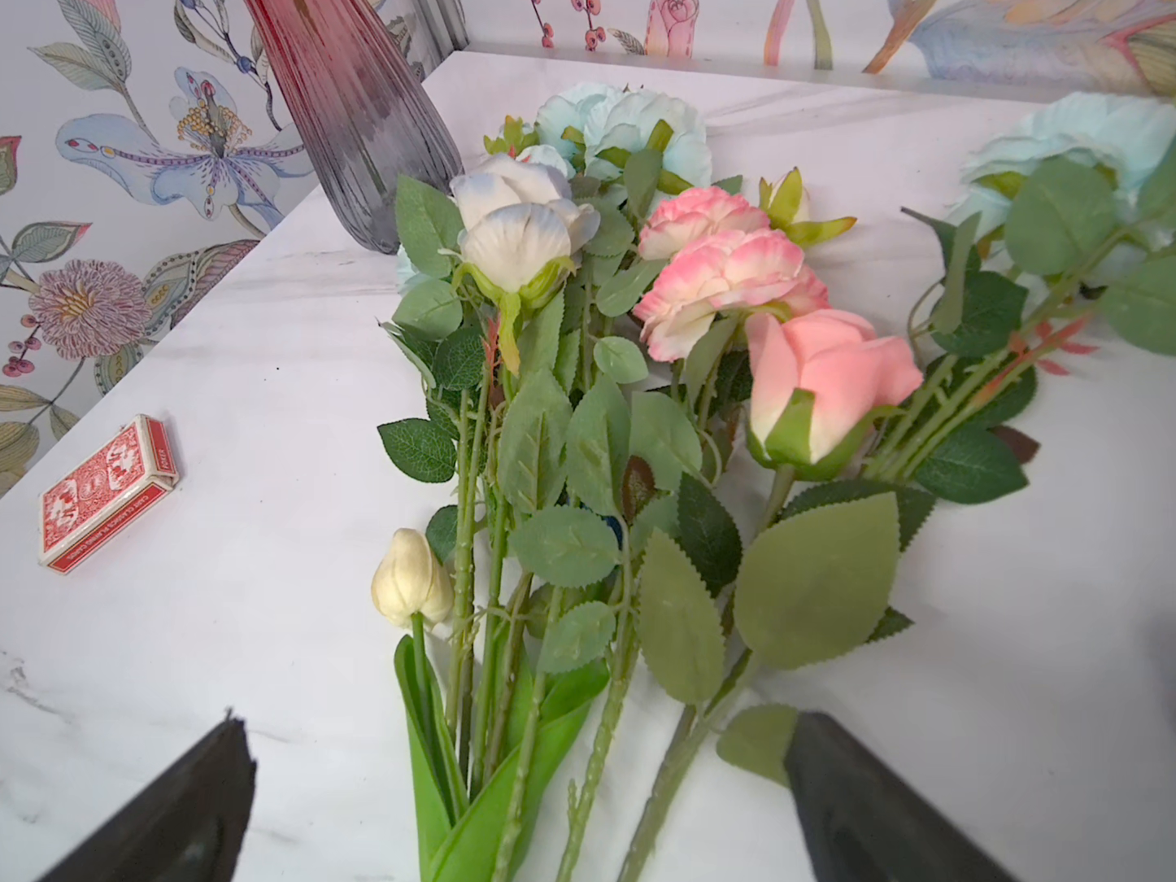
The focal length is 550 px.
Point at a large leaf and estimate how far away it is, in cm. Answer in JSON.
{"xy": [814, 582], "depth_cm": 19.2}
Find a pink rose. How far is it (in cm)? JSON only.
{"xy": [700, 213], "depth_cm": 25.0}
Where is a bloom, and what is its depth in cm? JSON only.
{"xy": [88, 301], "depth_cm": 49.2}
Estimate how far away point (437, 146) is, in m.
0.382
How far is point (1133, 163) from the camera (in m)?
0.189
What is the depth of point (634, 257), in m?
0.282
